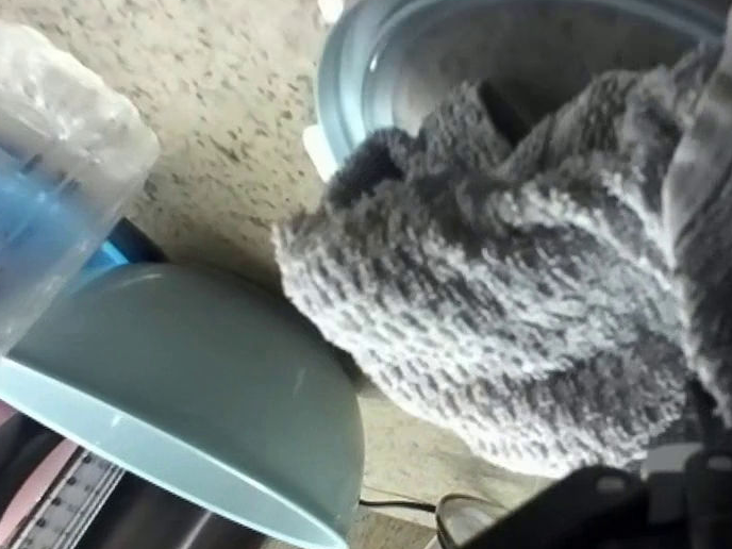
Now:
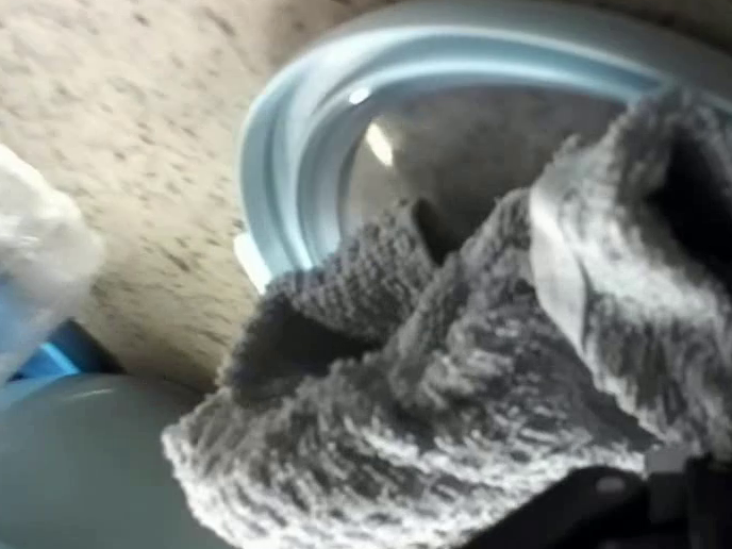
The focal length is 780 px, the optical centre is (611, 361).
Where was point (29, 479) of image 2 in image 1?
[116, 348]
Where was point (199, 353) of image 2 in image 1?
[243, 239]
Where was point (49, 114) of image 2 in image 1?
[115, 23]
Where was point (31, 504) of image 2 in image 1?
[122, 368]
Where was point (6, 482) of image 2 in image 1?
[99, 350]
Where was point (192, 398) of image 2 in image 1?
[233, 279]
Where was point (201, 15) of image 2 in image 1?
out of view
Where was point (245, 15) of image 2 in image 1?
out of view
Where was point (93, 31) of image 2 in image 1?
out of view
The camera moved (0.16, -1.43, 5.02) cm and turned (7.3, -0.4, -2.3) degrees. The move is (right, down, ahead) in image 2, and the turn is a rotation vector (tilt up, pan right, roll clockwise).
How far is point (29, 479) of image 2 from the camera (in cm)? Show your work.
In image 1: (116, 348)
Lens distortion: small
With the camera's turn undone = (116, 348) rotated by (-7.3, 0.4, 2.3) degrees = (120, 428)
Parallax in x = 120 - 29 = 91 px
Pixels from centre = 120 - 611 = -491 px
Depth = (focal length · move right - pixels from centre · move ahead) / parallax = (780 · 0.16 - (-491) · 5.02) / 91 = (124.8 - (-2464.82)) / 91 = 2589.62 / 91 = 28.5 cm
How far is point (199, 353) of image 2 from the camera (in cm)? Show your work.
In image 1: (243, 239)
Lens distortion: small
With the camera's turn undone = (243, 239) rotated by (-7.3, 0.4, 2.3) degrees = (257, 325)
Parallax in x = 257 - 199 = 58 px
Pixels from centre = 257 - 611 = -354 px
Depth = (focal length · move right - pixels from centre · move ahead) / parallax = (780 · 0.16 - (-354) · 5.02) / 58 = (124.8 - (-1777.08)) / 58 = 1901.88 / 58 = 32.8 cm
